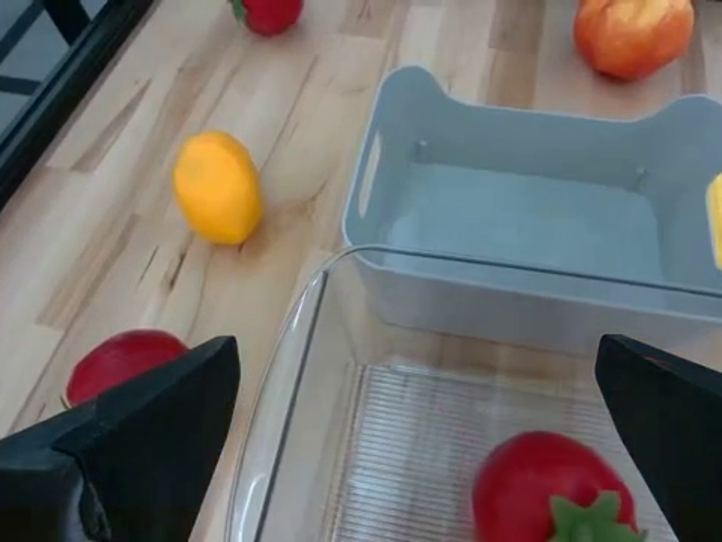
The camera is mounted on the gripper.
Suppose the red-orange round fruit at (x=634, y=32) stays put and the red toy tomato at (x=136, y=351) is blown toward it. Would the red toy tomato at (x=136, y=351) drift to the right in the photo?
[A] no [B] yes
[B]
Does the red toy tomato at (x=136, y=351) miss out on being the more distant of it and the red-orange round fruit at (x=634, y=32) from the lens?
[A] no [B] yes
[B]
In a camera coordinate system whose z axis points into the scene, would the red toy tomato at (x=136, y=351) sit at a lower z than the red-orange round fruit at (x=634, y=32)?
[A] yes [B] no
[A]
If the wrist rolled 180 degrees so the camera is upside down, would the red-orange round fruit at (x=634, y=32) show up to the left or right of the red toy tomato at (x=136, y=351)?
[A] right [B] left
[B]
